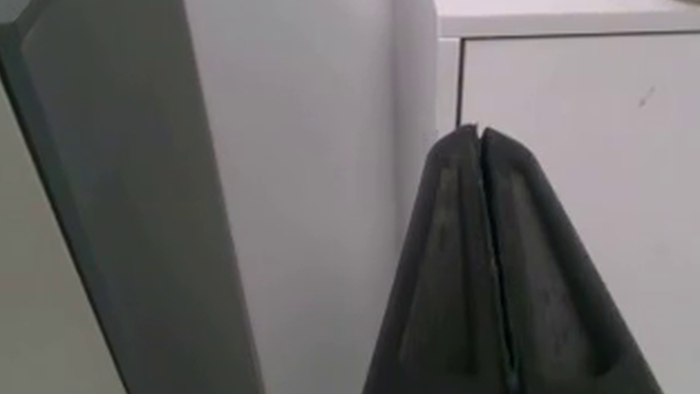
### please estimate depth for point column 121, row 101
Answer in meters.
0.463 m

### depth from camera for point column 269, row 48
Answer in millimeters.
671 mm

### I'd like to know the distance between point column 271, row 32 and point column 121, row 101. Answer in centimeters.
22.8 cm

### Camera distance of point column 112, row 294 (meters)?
0.435 m

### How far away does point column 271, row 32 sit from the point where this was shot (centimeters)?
66.1 cm

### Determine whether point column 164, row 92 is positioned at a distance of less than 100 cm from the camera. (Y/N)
Y

